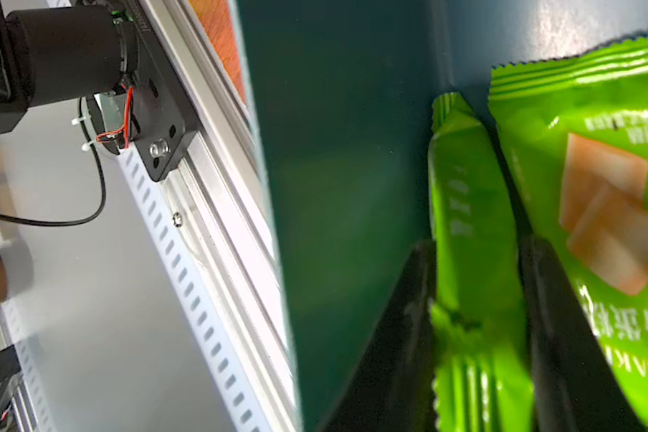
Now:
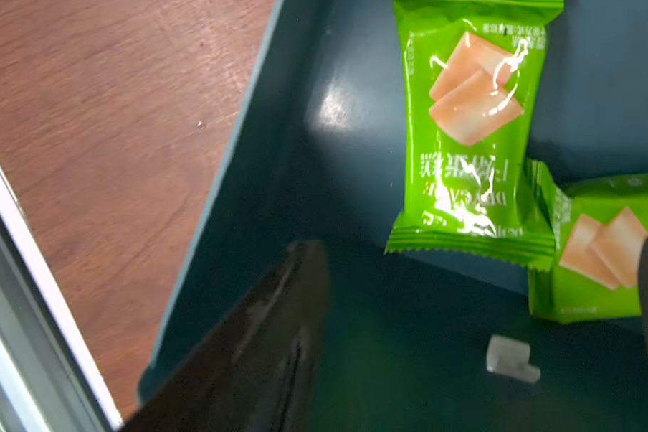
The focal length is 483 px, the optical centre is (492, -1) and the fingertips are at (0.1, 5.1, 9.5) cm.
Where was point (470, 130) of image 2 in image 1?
[626, 271]
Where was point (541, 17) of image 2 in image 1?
out of view
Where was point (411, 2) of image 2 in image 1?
[507, 107]
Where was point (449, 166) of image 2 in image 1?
[619, 324]
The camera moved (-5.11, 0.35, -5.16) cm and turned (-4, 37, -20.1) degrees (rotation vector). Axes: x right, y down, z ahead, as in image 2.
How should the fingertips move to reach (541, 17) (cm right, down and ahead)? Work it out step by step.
In image 1: out of view, so can't triangulate
Estimated depth ≈ 16.3 cm
Right of the camera = (x - centre x) · depth / focal length = (541 - 492) · 16.3 / 483 = 1.7 cm
Down from the camera = (y - centre y) · depth / focal length = (17 - (-1)) · 16.3 / 483 = 0.6 cm
From the fingertips = (right, down, depth) - fingertips = (1.7, 0.6, 16.3) - (0.1, 5.1, 9.5) = (1.6, -4.5, 6.8) cm
Between the fingers? no
